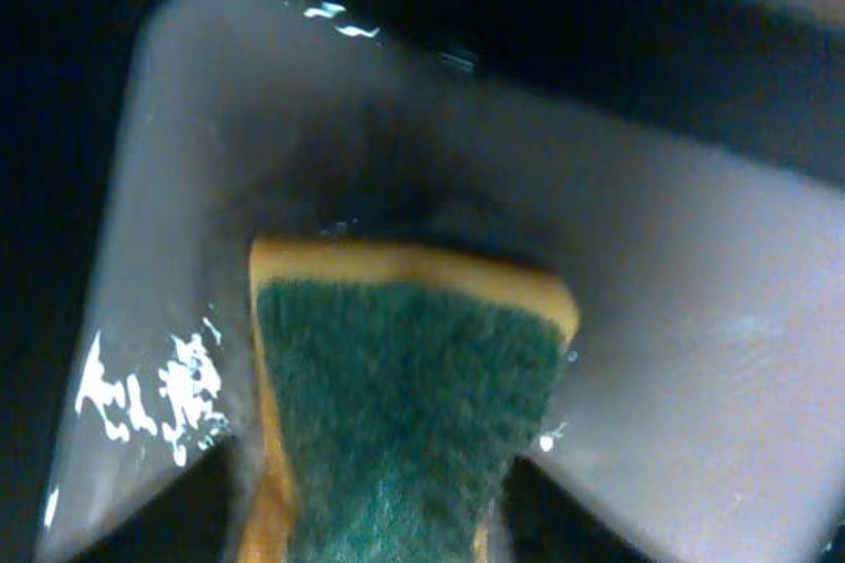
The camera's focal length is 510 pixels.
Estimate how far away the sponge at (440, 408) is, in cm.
8.3
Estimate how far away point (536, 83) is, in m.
0.092
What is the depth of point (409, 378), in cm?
7.8
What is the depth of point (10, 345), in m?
0.083
